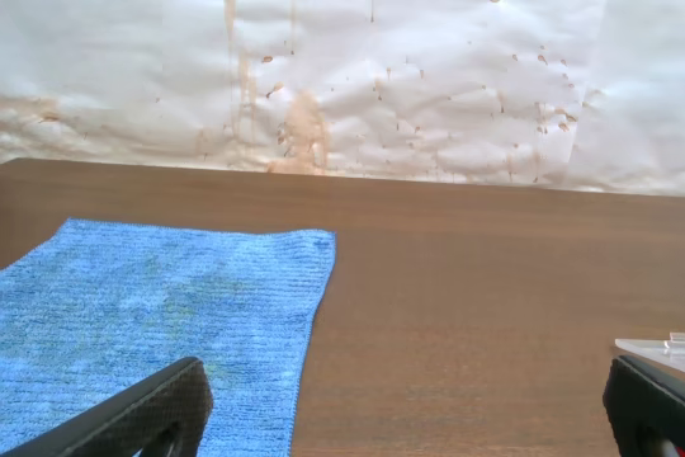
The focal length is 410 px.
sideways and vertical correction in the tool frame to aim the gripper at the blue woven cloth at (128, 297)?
246 mm left, then 136 mm down
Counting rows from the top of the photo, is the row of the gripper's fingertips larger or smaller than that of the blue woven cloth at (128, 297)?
larger
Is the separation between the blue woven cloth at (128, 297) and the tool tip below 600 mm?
yes
